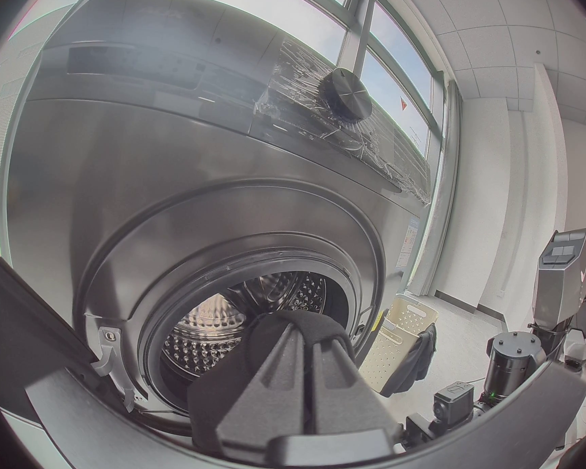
the surface at column 412, row 186 z-depth: 24.5 cm
the surface at column 231, row 263 distance to camera: 14.7 cm
the surface at column 316, row 223 depth from viewpoint: 18.7 cm
the surface at column 329, row 131 depth value: 14.5 cm
the surface at column 455, row 205 depth from viewpoint: 162.3 cm
distance from camera to the surface at column 280, row 219: 16.4 cm
sensor-to-surface at column 179, row 197 distance: 11.1 cm
